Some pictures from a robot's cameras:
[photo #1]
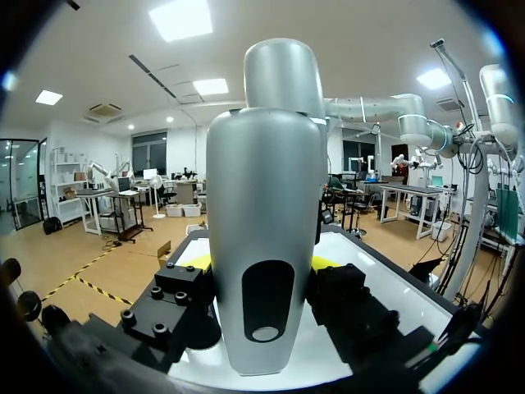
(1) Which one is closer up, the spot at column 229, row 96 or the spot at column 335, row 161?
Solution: the spot at column 229, row 96
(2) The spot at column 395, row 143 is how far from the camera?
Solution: 4.43 metres
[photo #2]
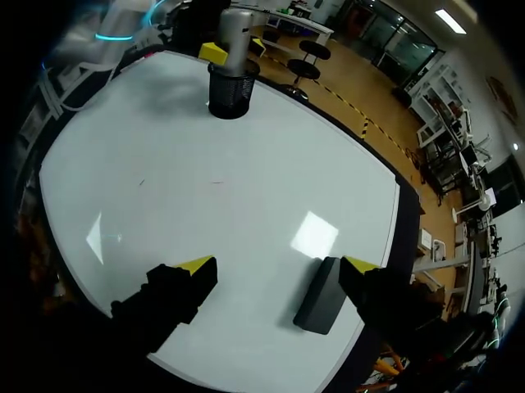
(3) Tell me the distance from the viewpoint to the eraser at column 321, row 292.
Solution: 0.19 metres
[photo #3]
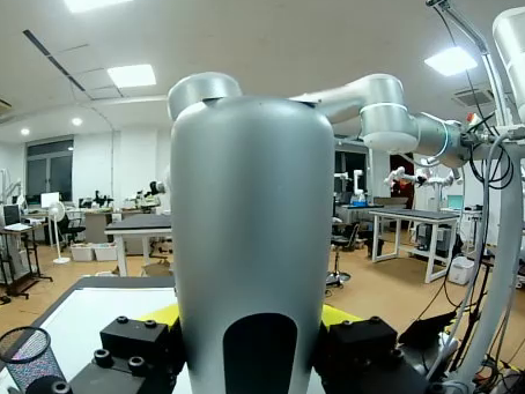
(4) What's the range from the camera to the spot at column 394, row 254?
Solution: 3.35 metres
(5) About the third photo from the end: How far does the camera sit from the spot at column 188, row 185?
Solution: 3.87 metres
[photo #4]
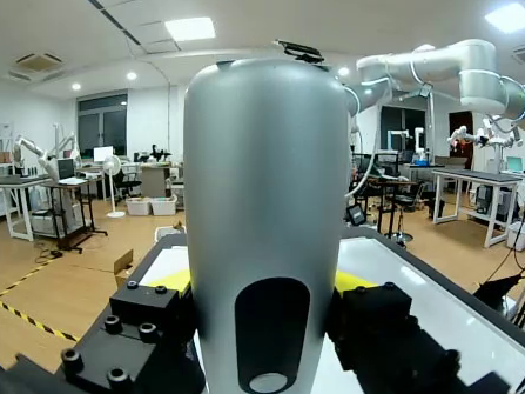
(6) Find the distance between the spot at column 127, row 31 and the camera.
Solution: 2.31 metres
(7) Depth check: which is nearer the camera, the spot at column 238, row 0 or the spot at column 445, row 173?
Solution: the spot at column 238, row 0
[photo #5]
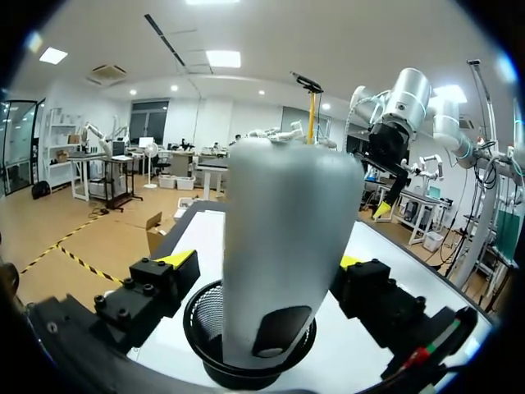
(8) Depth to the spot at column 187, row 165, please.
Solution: 3.67 metres
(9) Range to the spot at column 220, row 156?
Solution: 3.77 metres
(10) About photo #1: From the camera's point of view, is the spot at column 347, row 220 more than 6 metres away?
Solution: no
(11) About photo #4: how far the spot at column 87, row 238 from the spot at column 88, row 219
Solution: 0.60 metres
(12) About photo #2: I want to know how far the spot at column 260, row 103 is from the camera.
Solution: 0.33 metres
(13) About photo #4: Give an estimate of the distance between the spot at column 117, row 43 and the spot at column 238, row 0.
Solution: 1.87 metres
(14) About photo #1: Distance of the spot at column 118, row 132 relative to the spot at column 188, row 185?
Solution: 3.46 metres
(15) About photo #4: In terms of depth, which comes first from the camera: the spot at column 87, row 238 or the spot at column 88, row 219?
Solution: the spot at column 87, row 238
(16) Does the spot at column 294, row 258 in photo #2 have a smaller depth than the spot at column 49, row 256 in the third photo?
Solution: yes
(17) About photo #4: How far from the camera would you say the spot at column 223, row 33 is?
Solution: 2.85 metres
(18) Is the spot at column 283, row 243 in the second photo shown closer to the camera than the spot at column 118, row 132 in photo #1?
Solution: yes
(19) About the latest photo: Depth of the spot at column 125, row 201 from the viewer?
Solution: 2.14 metres
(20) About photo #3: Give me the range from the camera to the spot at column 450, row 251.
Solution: 2.41 metres
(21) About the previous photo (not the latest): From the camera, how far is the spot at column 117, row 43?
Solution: 2.55 metres
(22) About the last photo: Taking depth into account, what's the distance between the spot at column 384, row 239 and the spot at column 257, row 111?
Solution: 5.01 metres
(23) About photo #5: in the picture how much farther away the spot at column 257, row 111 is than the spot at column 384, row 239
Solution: 4.31 metres
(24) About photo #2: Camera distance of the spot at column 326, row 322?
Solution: 0.18 metres
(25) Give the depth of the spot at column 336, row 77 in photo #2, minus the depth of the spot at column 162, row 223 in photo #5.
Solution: 0.77 metres
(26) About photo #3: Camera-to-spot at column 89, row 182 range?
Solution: 4.53 metres
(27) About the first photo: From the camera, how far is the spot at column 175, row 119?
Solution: 4.19 metres
